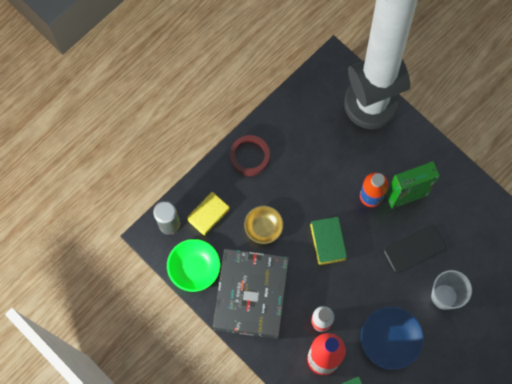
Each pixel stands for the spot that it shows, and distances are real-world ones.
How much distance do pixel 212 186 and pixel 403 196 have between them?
47.8 cm

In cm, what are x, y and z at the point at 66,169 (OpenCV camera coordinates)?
(-65.5, -7.9, 348.1)

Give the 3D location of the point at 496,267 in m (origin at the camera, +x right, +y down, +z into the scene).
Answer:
(0.590, 0.186, 2.477)

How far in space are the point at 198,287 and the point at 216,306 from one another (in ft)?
0.241

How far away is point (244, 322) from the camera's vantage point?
94.18 inches

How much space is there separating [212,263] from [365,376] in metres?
0.457

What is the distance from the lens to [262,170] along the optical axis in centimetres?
254.1

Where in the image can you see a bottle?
[322, 318]

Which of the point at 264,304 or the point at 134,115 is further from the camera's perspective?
the point at 134,115

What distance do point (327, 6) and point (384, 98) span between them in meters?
1.311

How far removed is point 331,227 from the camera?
2.474 metres

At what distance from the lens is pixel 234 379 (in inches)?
129.54

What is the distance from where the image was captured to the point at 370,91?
93.25 inches

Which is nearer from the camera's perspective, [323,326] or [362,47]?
[323,326]

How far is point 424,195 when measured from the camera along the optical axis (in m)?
2.509

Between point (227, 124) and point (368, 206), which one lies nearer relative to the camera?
point (368, 206)

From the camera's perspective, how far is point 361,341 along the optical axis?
2401 mm

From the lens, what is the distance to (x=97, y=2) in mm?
3487
